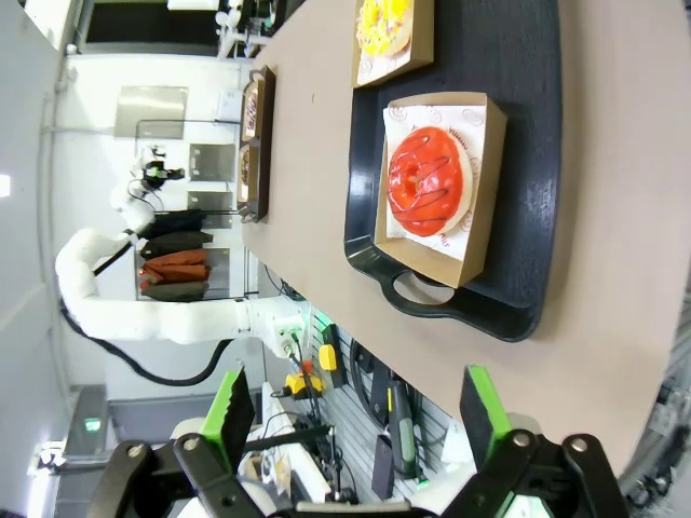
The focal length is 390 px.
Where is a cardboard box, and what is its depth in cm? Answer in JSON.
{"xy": [447, 270], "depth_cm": 31.4}
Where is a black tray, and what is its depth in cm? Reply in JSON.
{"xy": [495, 45], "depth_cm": 26.8}
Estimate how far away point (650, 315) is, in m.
0.181
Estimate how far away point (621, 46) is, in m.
0.176
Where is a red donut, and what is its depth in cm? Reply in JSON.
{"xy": [430, 172], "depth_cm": 30.0}
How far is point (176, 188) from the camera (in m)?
4.139
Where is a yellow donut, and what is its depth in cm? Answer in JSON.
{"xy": [384, 22], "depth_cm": 35.0}
